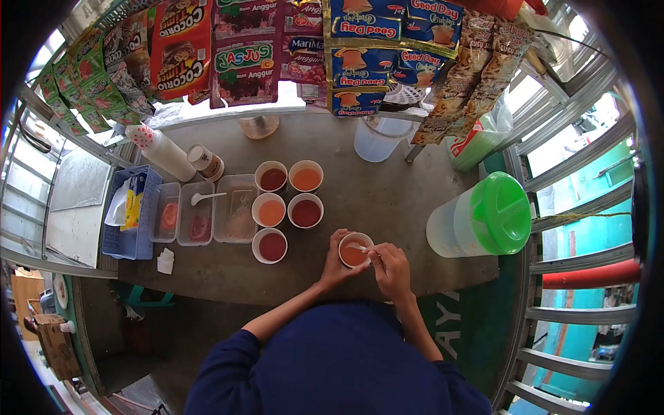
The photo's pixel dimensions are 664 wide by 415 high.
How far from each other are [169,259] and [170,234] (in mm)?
76

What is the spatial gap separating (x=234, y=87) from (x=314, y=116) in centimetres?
44.2

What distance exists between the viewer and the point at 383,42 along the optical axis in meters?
0.176

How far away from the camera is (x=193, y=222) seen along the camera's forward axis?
51.0cm

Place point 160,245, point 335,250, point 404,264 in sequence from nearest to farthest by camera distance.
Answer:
point 404,264 → point 335,250 → point 160,245

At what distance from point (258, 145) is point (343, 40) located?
463 millimetres

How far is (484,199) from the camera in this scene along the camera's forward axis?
0.288 m

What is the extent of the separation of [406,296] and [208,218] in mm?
510

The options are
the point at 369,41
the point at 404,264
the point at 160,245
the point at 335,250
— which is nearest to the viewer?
the point at 369,41

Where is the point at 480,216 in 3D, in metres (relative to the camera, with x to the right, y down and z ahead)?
(0.269, 0.004, 0.292)

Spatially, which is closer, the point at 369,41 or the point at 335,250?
the point at 369,41

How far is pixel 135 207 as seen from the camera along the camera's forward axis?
0.444 m

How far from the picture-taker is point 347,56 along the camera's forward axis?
0.198m

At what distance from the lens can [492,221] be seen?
0.274m

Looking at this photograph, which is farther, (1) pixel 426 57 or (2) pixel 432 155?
(2) pixel 432 155

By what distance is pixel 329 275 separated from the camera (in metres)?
0.433

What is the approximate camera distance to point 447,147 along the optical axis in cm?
58.6

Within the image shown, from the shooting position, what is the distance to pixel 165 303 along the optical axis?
1.067 meters

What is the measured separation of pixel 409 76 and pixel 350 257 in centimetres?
37.3

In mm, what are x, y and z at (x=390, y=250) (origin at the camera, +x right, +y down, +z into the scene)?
(119, 66, 365)

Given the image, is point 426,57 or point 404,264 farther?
point 404,264

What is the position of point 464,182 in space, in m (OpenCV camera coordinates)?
(0.449, -0.101, 0.564)

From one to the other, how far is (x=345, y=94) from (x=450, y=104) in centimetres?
17.8
